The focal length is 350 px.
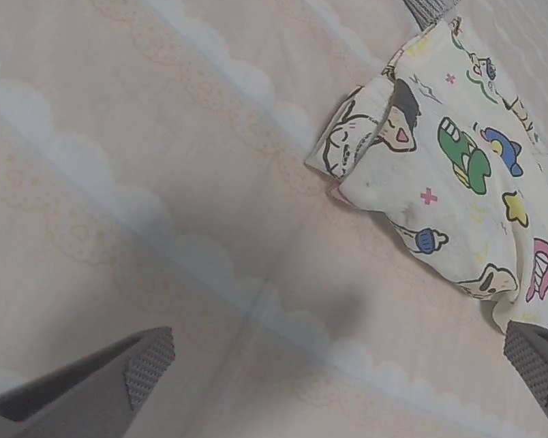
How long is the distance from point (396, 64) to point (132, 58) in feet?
0.512

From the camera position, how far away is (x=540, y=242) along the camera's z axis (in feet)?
0.648

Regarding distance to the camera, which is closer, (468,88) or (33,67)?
(33,67)

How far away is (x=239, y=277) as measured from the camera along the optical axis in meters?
0.146

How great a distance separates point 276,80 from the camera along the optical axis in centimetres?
16.7

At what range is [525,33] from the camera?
35.9 centimetres

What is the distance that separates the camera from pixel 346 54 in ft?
0.632

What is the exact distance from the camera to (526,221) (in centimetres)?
18.9

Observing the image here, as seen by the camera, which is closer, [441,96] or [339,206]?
[339,206]

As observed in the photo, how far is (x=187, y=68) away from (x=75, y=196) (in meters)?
0.071

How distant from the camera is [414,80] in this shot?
193 mm

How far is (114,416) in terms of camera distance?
0.258ft

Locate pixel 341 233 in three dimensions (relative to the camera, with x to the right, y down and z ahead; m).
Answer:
(0.033, 0.007, 0.173)

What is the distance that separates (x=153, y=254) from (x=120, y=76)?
0.233ft

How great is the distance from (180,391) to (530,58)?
0.503 metres

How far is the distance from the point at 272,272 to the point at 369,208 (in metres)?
0.054

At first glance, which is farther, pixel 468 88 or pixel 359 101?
pixel 468 88

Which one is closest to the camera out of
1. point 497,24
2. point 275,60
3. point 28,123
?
point 28,123

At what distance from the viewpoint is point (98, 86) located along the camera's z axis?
0.418 feet

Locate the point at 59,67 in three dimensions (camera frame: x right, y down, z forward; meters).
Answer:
(-0.085, -0.054, 0.121)

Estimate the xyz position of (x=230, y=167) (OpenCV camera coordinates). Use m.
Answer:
(-0.019, -0.021, 0.151)

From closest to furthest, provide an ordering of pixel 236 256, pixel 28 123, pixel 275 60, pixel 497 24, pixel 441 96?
pixel 28 123 < pixel 236 256 < pixel 275 60 < pixel 441 96 < pixel 497 24
